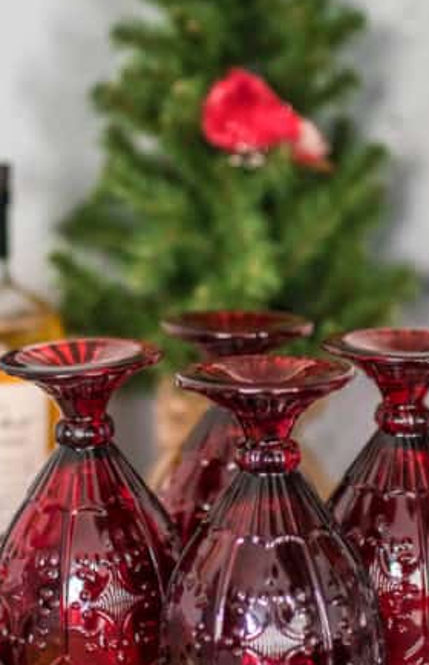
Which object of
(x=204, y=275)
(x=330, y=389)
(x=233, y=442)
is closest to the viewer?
(x=330, y=389)

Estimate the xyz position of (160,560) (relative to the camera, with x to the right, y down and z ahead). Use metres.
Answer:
(-0.03, 0.11, 0.76)

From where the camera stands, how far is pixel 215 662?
678mm

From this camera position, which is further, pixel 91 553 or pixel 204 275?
pixel 204 275

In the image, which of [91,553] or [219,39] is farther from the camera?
[219,39]

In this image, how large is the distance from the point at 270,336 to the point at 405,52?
0.39 metres

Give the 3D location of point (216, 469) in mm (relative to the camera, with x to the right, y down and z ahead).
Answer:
(1, 71, 845)

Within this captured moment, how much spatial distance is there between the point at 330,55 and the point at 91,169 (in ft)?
0.74

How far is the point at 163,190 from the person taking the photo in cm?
105

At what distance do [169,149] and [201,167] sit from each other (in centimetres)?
2

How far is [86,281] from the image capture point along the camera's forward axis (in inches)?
43.7

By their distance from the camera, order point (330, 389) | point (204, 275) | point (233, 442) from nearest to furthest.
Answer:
point (330, 389)
point (233, 442)
point (204, 275)

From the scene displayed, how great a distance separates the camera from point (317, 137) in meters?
1.05

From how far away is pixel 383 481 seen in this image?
781mm

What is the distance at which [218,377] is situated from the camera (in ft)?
2.24

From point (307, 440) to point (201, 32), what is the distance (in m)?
0.36

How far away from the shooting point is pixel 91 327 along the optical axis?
1.12 metres

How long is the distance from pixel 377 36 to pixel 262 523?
57 cm

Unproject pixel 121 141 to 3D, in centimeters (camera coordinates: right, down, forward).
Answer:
(-7, -13, 112)

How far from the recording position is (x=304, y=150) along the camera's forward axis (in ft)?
3.44

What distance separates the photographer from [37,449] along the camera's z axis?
1016mm

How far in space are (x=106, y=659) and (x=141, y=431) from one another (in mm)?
555
